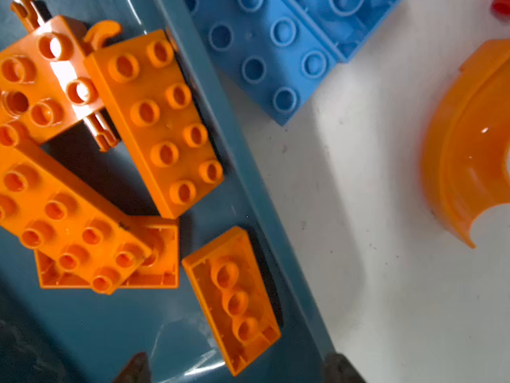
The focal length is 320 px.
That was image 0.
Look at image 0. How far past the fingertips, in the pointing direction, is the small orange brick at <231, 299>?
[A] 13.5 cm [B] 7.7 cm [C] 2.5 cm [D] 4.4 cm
[D] 4.4 cm
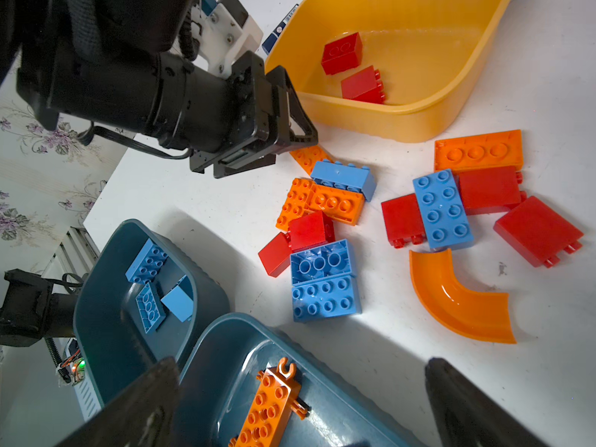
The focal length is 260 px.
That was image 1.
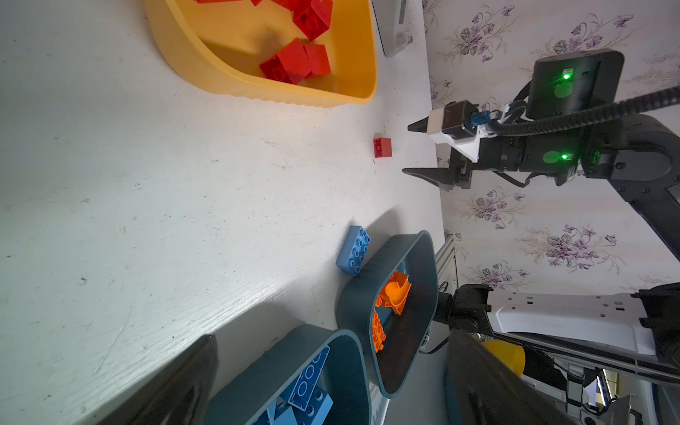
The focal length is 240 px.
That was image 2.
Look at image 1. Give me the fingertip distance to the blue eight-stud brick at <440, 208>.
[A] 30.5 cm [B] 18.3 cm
[B] 18.3 cm
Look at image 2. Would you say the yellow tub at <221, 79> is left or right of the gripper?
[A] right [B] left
[B] left
